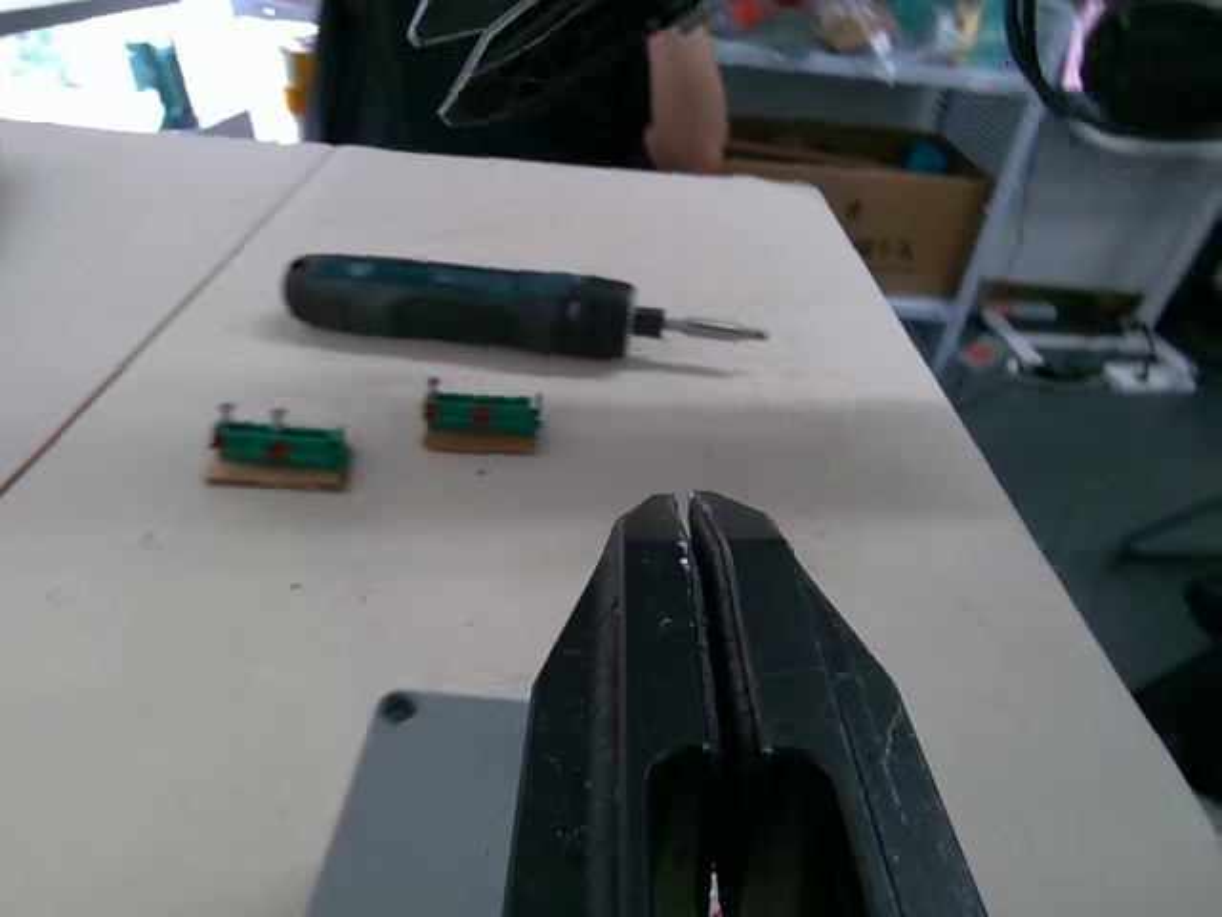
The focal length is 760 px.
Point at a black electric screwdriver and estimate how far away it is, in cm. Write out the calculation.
Pixel: (379, 297)
Opposite edges: (286, 286), (765, 334)
Span in pixels = sqrt((765 - 286)^2 + (334 - 286)^2) = 481 px
Real span ≈ 22.9 cm
Distance from the camera = focal length * real span / span in pixels = 760 * 22.9 / 481 = 36.2 cm
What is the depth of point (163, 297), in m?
0.378
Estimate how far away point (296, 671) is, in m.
0.215
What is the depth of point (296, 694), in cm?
20.9
